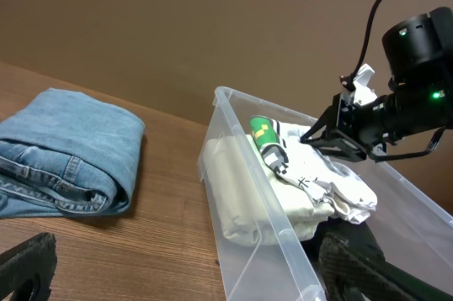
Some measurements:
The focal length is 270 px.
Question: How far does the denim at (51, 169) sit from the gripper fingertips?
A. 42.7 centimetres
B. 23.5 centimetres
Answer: B

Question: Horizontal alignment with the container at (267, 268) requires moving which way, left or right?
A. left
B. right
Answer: B

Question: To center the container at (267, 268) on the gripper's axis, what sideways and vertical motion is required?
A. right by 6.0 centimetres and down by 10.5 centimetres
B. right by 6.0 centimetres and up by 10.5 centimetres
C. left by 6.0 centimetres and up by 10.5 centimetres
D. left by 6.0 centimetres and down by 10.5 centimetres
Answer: A

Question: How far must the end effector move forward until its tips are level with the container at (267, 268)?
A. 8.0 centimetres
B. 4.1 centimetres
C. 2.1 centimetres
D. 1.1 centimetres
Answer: A

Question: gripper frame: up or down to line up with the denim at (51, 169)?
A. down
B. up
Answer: A

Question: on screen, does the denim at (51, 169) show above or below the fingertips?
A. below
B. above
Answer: B

